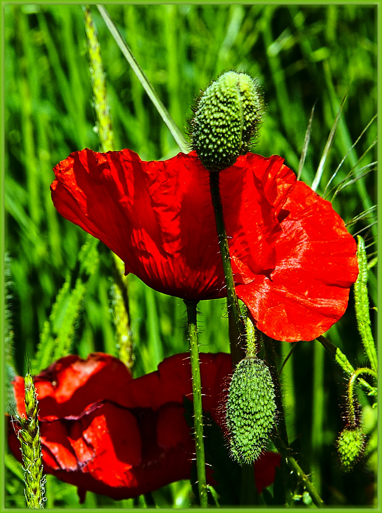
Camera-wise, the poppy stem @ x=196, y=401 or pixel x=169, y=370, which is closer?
The poppy stem @ x=196, y=401, I think.

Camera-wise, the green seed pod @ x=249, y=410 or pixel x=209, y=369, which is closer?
The green seed pod @ x=249, y=410, I think.

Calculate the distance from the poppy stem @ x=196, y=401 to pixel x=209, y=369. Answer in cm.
I'd say 4.2 centimetres.

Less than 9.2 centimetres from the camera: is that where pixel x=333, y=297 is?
No

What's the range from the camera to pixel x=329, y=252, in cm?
Pixel x=329, y=252 sits about 21.2 centimetres away.

